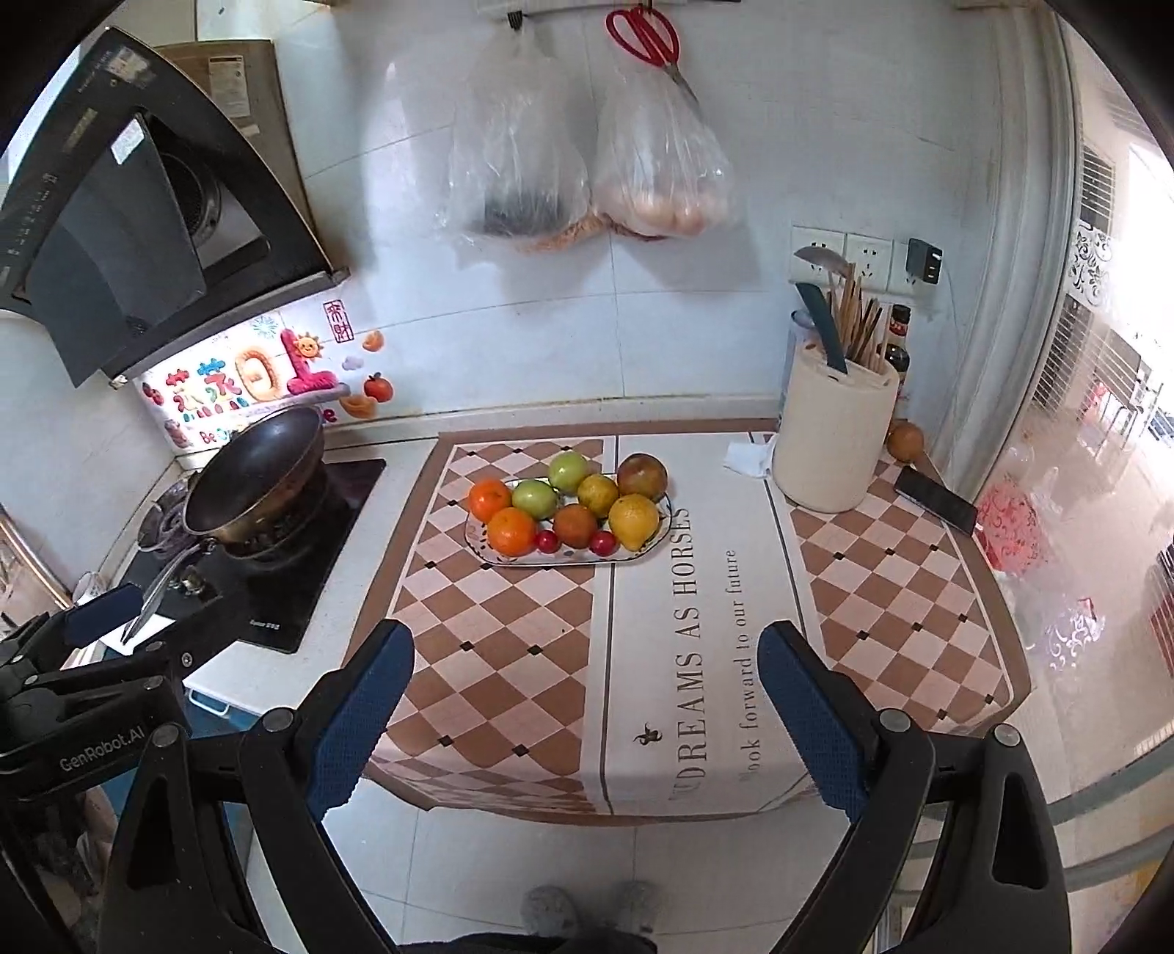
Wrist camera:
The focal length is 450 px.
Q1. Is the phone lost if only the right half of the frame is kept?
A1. no

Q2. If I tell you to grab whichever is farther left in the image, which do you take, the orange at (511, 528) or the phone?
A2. the orange

